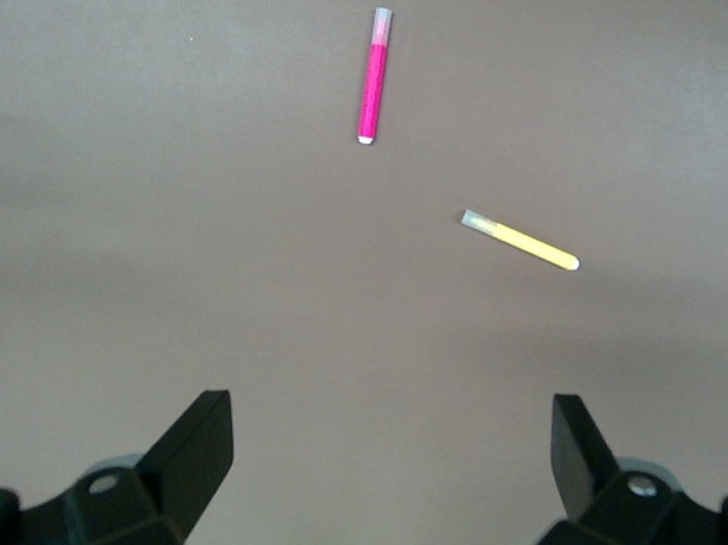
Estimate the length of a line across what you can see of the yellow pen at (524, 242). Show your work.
Physical span ≈ 13.5 cm
Opposite edges: (463, 215), (579, 267)
Span in pixels = √((579 − 463)² + (267 − 215)²) = 127 px
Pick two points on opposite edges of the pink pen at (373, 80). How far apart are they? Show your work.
Physical span ≈ 13.3 cm
Opposite edges: (365, 142), (384, 8)
Span in pixels = √((384 − 365)² + (142 − 8)²) = 135 px
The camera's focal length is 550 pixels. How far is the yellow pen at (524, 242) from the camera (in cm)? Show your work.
Distance = focal length × physical span / span in pixels = 550 × 13.5 / 127 = 58.5 cm
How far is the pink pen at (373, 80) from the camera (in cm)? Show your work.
Distance = focal length × physical span / span in pixels = 550 × 13.3 / 135 = 54.2 cm
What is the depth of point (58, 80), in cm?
54.3
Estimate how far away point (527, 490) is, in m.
0.62
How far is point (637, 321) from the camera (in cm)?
59.4
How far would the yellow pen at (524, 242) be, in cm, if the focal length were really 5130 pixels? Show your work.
Distance = focal length × physical span / span in pixels = 5130 × 13.5 / 127 = 545.3 cm
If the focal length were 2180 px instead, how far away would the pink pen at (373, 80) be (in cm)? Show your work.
Distance = focal length × physical span / span in pixels = 2180 × 13.3 / 135 = 214.8 cm
